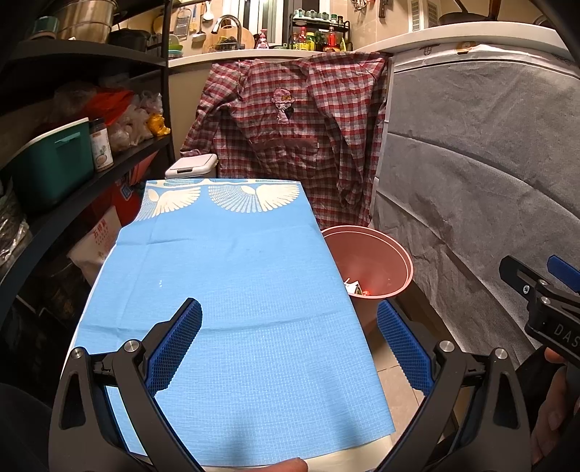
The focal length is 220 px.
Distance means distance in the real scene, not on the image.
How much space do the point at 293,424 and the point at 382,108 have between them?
0.783 metres

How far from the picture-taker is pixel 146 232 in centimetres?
42.8

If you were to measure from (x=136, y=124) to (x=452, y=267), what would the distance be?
3.783 ft

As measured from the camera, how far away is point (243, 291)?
0.328 metres

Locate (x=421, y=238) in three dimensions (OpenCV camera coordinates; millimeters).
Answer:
(315, 5, 475)

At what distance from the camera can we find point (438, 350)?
6.2 centimetres

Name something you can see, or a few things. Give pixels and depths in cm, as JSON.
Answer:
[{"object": "plaid shirt", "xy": [290, 134], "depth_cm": 81.7}, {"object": "blue cloth", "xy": [232, 301], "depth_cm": 31.1}, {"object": "white lidded bin", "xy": [192, 165], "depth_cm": 78.3}]

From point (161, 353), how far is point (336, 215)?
2.937 ft

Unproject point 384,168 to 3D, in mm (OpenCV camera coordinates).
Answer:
(284, -206, 613)

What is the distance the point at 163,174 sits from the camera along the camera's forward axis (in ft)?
3.019

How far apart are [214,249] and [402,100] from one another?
0.602 metres

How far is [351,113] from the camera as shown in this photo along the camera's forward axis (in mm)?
616

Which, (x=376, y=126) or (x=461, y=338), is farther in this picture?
(x=376, y=126)

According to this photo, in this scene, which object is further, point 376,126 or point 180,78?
point 180,78

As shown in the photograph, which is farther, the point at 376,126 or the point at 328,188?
the point at 328,188

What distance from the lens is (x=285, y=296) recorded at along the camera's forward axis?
32.3cm

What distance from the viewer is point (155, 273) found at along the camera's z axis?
346mm

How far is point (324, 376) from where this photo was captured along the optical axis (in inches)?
8.81
